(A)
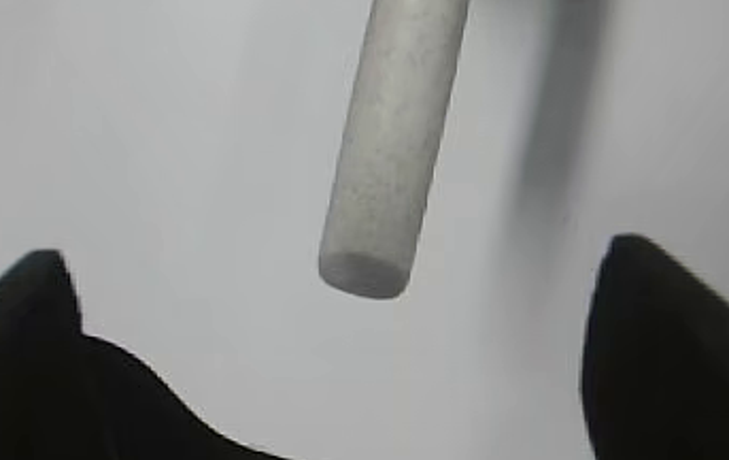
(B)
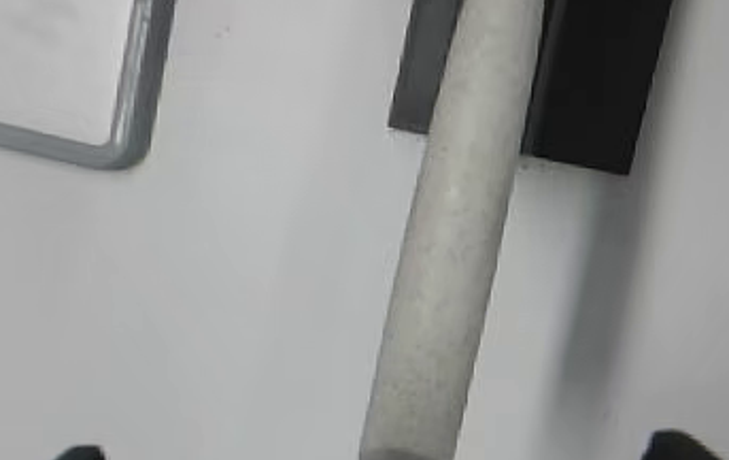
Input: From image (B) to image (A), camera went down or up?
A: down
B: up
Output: A
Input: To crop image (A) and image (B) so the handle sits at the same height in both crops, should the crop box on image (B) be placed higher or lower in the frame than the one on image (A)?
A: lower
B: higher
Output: A
